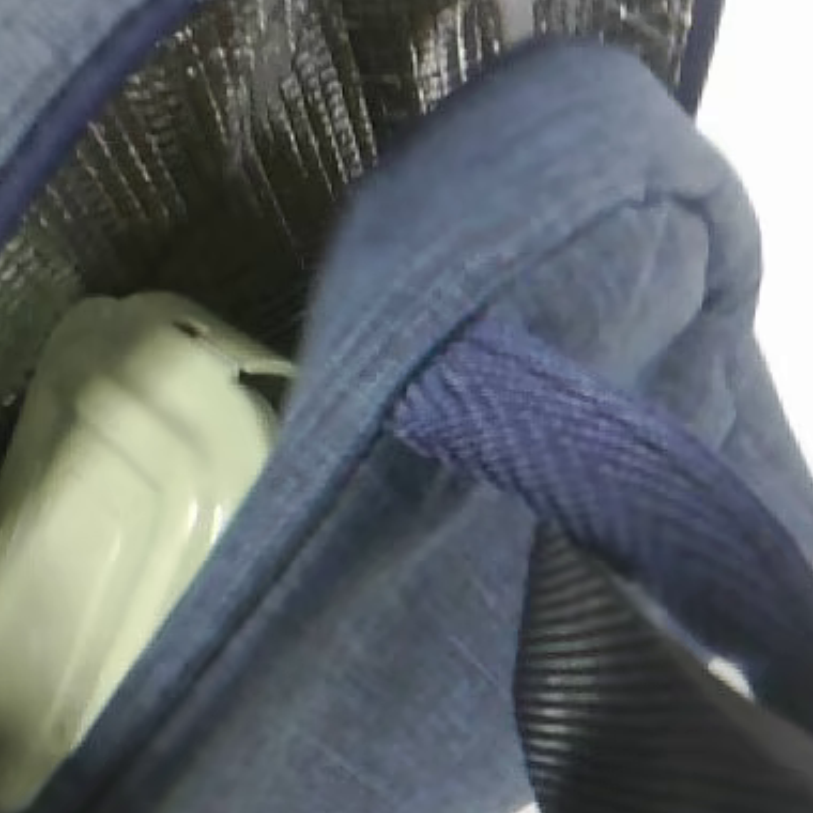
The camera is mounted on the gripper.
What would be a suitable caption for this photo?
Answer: A close-up of an open blue insulated bag with a light green container inside.
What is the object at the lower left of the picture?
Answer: A pale green plastic container
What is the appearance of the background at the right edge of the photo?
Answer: Plain and white
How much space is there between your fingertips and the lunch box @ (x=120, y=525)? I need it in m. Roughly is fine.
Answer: ~0.08 m.
